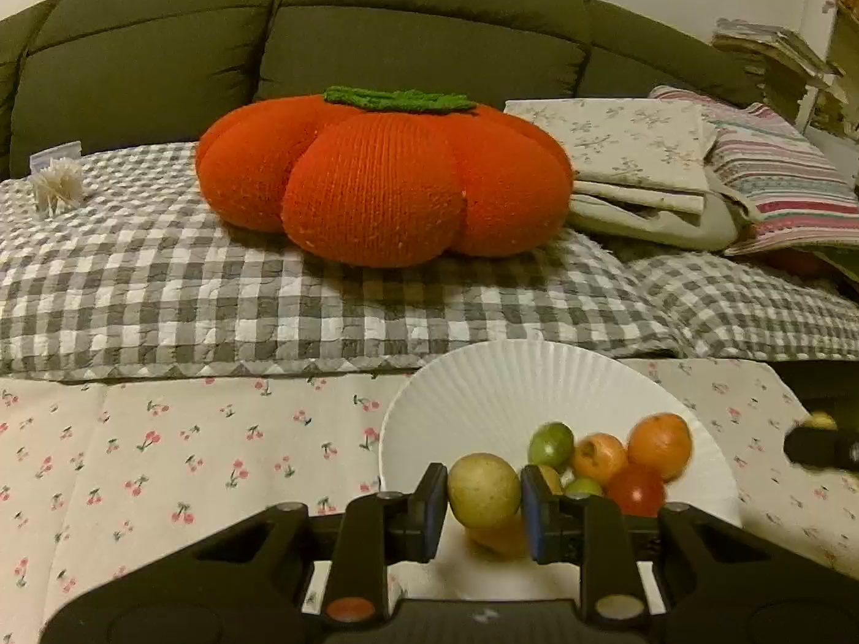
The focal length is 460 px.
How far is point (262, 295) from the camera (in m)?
0.29
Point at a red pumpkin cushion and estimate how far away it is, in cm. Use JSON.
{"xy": [403, 178], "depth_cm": 27.8}
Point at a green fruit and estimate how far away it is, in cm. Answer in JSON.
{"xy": [553, 443], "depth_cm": 26.3}
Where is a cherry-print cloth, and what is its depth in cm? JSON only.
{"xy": [114, 477], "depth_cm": 19.9}
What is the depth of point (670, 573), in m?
0.08
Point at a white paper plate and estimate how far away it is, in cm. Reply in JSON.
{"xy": [485, 396], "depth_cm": 28.6}
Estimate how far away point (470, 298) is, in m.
0.35
